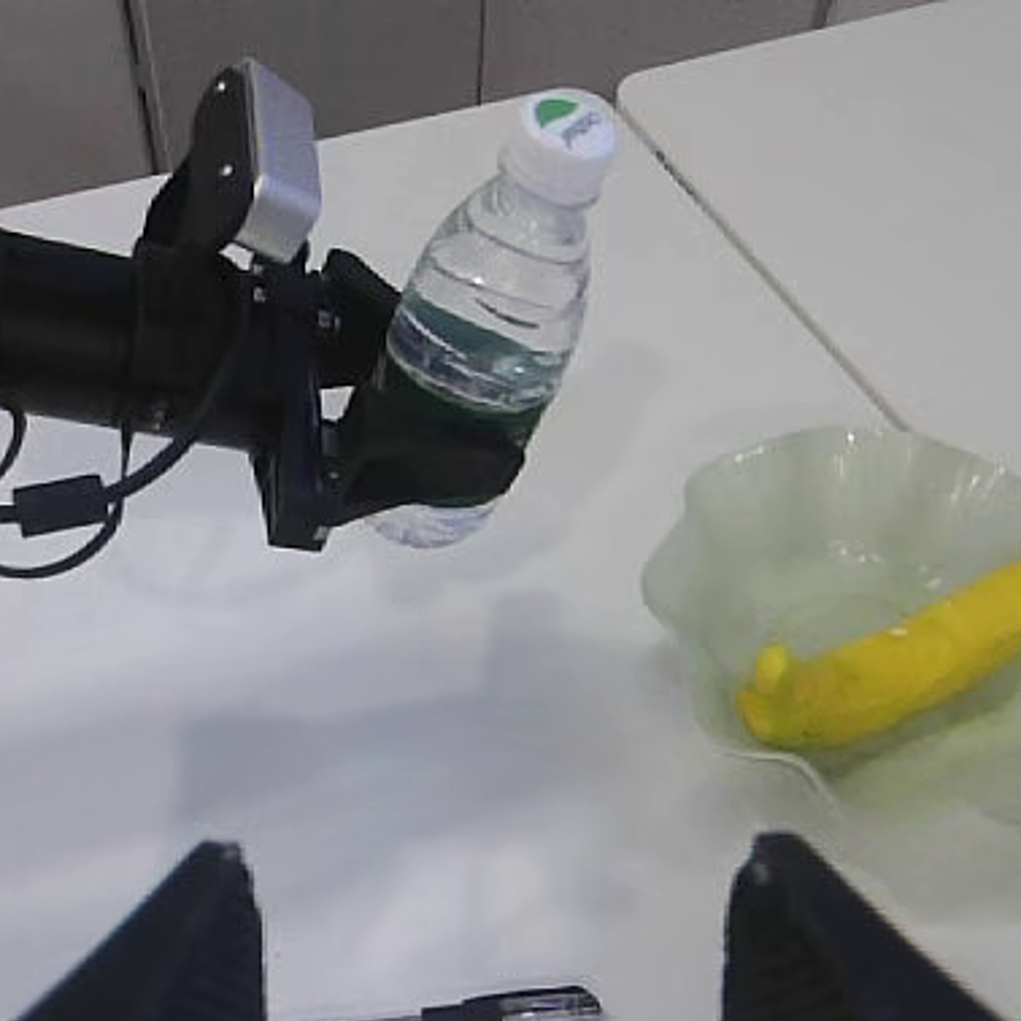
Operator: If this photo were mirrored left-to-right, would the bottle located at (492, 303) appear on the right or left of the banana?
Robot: right
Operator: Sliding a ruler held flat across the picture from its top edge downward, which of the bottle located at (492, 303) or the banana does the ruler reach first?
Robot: the bottle
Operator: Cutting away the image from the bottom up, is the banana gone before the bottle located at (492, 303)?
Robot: yes
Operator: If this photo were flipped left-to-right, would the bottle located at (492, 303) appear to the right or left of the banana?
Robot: right
